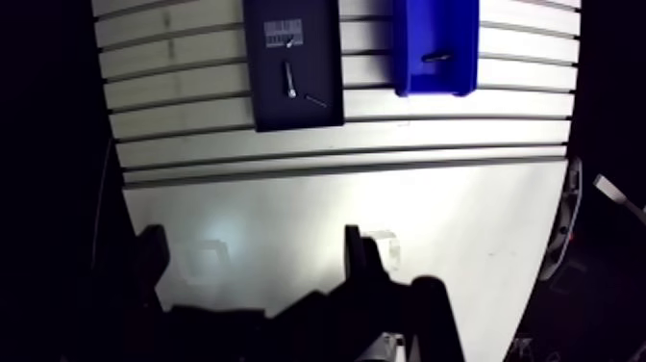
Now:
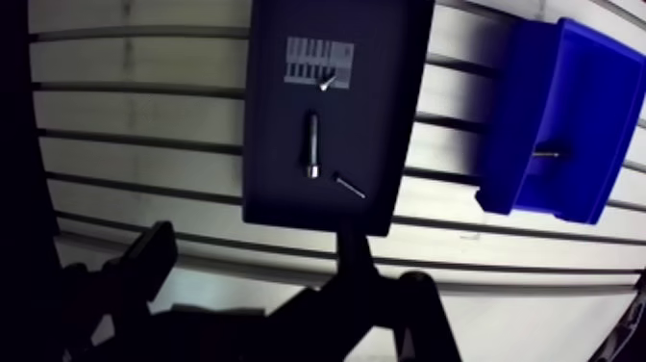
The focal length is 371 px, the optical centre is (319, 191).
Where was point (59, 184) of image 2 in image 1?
[124, 146]
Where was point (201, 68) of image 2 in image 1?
[218, 49]
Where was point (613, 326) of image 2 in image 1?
[560, 196]
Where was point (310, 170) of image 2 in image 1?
[290, 92]
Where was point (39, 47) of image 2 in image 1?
[107, 55]
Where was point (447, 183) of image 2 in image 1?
[376, 90]
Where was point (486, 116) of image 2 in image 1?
[389, 43]
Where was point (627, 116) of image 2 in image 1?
[471, 21]
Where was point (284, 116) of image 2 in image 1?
[270, 67]
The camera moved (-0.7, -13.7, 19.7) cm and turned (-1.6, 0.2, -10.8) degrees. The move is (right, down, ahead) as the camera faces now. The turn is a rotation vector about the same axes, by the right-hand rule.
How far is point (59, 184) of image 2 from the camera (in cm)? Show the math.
Same point in image 1: (124, 146)
Lens distortion: too large to triangulate
Estimated depth ≈ 33.0 cm
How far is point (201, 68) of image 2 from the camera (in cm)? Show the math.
Same point in image 1: (218, 49)
Lens distortion: too large to triangulate
Estimated depth ≈ 27.7 cm
